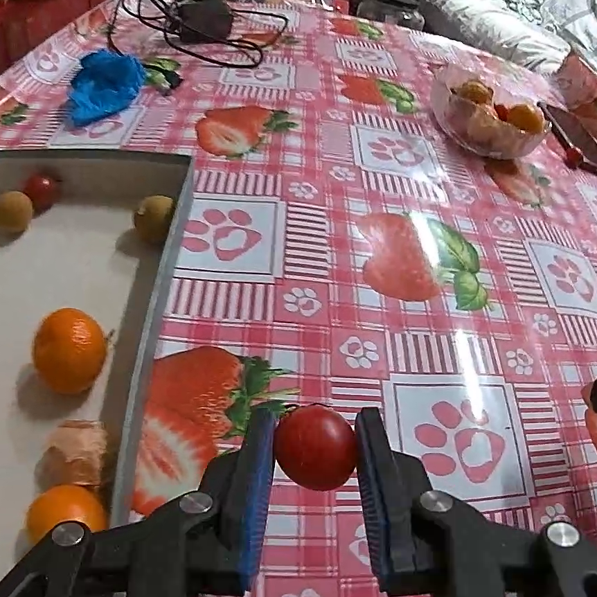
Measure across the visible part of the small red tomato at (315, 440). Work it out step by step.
Real size ≈ 2.4 cm
Edge pixels: (315, 404), (315, 489)
Size in the image = 489 − 404 = 85 px
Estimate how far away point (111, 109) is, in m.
0.31
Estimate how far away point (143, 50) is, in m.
0.41
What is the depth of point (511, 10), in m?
1.81
